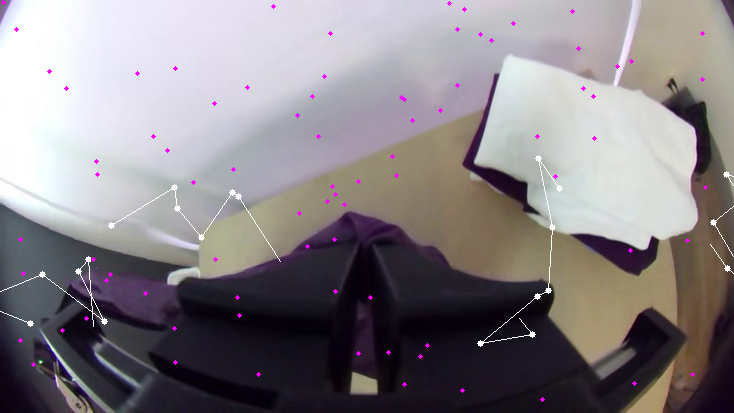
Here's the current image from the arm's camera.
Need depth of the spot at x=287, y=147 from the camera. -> 0.595 meters.
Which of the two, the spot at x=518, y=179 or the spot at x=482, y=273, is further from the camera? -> The spot at x=482, y=273.
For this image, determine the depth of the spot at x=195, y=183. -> 0.649 meters.
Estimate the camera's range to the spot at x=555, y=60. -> 0.430 meters.
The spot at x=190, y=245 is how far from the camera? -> 1.076 meters.
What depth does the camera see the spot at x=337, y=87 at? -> 0.463 meters.
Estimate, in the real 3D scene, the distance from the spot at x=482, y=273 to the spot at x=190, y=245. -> 1.305 meters.
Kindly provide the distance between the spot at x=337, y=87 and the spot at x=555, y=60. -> 0.482 meters.
